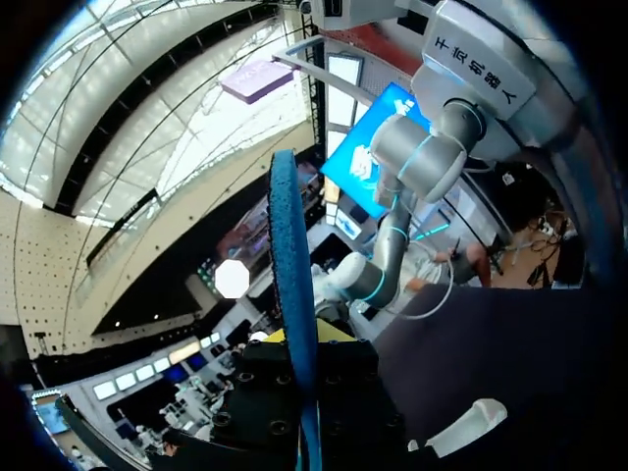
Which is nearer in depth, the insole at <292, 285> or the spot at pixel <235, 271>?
insole at <292, 285>
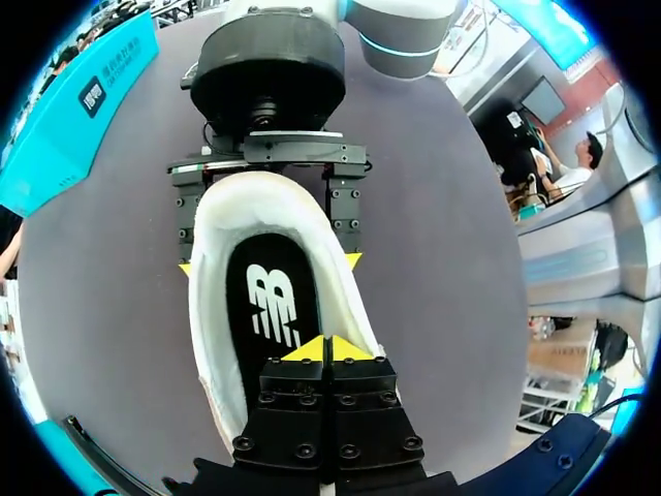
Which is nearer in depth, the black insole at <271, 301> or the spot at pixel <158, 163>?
black insole at <271, 301>
